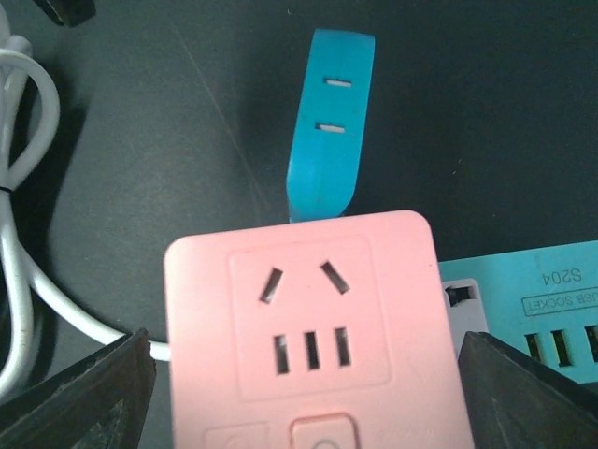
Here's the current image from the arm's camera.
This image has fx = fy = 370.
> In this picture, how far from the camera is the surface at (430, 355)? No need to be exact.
roughly 7 cm
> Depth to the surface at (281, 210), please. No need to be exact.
roughly 17 cm
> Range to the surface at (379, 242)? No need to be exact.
roughly 8 cm
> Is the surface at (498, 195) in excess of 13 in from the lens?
no
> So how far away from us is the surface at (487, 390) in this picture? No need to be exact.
roughly 8 cm
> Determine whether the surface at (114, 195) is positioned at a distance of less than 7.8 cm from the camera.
no
